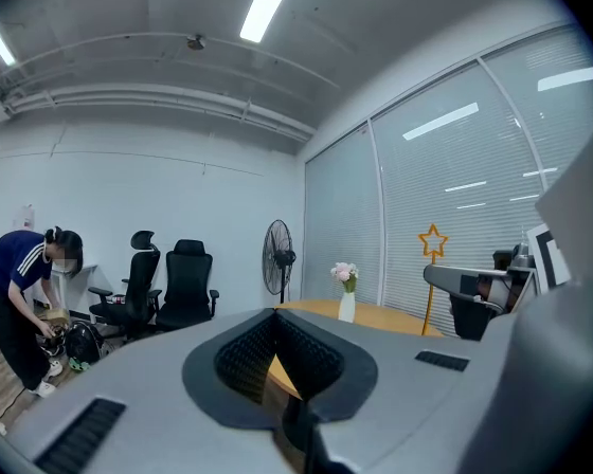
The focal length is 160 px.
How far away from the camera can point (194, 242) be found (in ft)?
5.46

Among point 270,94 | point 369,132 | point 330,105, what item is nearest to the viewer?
point 369,132

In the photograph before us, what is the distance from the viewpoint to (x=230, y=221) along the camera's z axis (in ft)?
6.50

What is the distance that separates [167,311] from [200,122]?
2.54 meters

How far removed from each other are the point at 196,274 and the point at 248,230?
2.861 ft

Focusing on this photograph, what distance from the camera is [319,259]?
1.92 m

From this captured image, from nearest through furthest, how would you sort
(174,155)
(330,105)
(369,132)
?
1. (369,132)
2. (174,155)
3. (330,105)

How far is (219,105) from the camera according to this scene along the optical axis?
4.895ft

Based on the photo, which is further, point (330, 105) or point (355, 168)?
point (330, 105)

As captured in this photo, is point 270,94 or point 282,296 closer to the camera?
point 282,296

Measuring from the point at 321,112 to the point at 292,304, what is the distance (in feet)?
8.29

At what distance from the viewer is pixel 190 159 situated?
1.72 meters

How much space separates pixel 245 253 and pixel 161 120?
2.33 m

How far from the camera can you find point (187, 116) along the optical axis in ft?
5.55

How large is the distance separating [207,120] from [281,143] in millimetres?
1261

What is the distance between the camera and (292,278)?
2215 millimetres

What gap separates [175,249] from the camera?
1.52 m

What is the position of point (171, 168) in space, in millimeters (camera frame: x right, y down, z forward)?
(-1596, -878, 1591)

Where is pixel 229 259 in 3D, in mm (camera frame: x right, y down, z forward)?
(-863, 301, 1946)

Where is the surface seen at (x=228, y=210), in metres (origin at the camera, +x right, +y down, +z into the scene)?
(-0.898, -0.356, 1.971)

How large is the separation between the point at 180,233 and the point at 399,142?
2.46 metres

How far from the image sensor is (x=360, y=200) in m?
1.48

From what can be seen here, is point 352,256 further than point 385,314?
Yes
